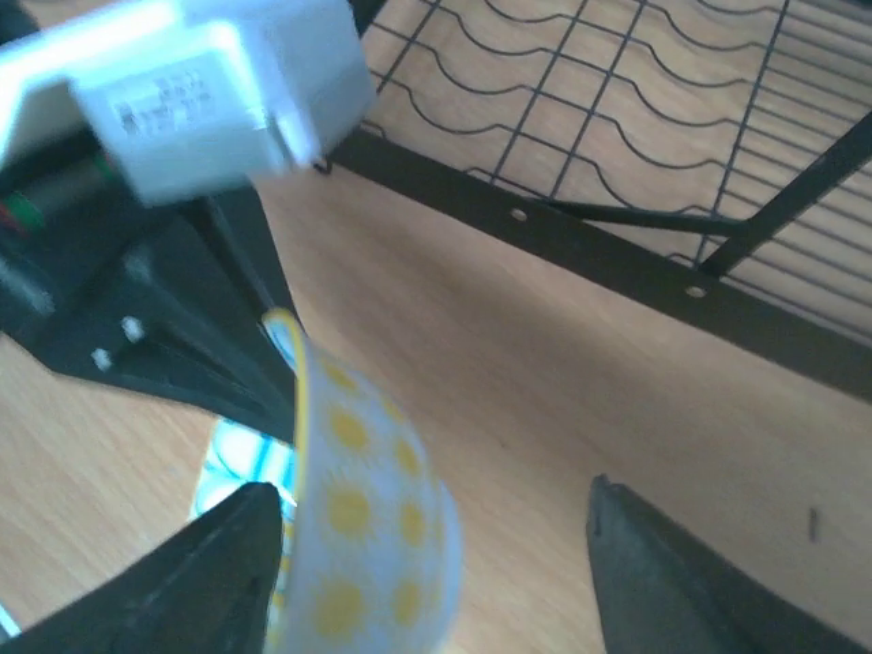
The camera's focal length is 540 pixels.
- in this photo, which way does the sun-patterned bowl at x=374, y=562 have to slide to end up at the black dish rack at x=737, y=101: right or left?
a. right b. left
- a
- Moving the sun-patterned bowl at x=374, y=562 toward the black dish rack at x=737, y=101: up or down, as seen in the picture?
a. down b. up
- b
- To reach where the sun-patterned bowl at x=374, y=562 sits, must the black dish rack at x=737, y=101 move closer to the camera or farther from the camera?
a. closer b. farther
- a
